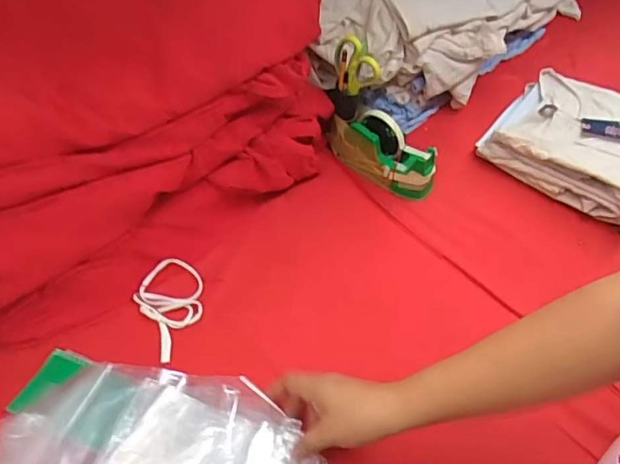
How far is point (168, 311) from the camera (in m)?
0.629
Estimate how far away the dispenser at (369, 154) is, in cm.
79.3
